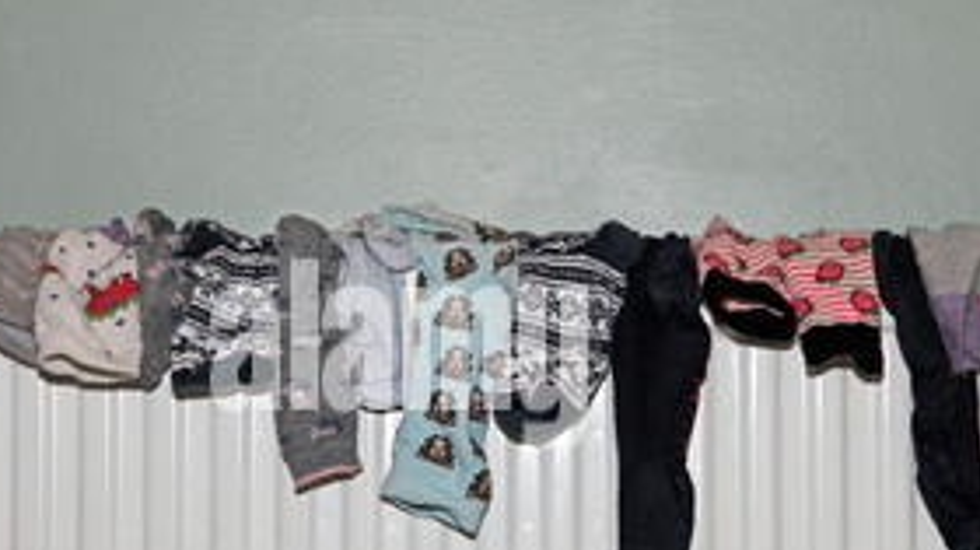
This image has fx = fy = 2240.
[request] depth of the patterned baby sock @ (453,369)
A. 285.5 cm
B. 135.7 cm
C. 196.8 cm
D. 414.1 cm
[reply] B
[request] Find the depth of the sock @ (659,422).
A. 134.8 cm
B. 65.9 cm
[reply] A
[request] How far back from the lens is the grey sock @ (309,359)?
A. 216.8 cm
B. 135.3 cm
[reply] B
